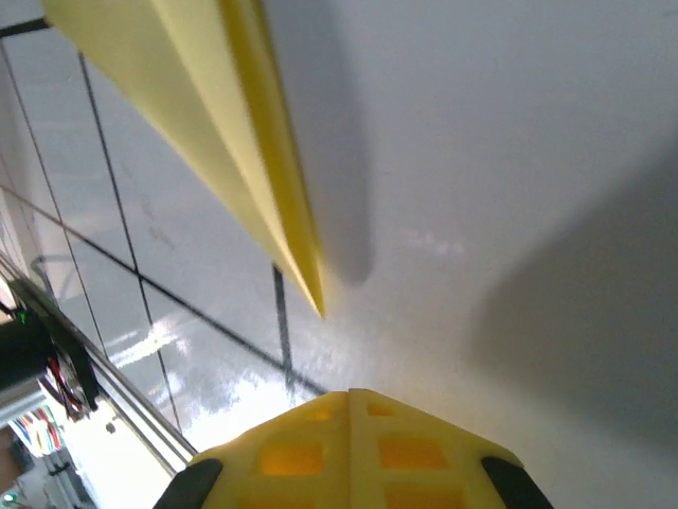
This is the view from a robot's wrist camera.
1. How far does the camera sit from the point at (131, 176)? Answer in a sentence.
Relative to the camera, the point at (131, 176) sits at a depth of 15.5 cm.
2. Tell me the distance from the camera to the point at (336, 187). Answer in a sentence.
The depth of the point at (336, 187) is 8.6 cm.
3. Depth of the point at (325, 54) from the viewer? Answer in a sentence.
The point at (325, 54) sits 7.6 cm from the camera.
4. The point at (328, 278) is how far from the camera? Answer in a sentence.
The camera sees the point at (328, 278) at a depth of 9.8 cm.
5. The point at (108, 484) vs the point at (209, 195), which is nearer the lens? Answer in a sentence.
Of the point at (108, 484) and the point at (209, 195), nearest the camera position is the point at (209, 195).
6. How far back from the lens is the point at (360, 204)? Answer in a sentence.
The point at (360, 204) appears at a camera distance of 8.4 cm.
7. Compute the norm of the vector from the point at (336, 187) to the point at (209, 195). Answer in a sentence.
Between the point at (336, 187) and the point at (209, 195), the distance is 5.1 cm.
